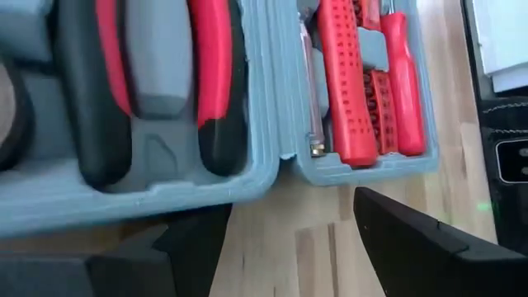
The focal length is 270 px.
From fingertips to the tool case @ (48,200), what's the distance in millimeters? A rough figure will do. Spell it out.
Seventy-eight millimetres.
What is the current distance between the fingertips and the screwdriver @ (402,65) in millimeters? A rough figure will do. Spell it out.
Ninety-eight millimetres.
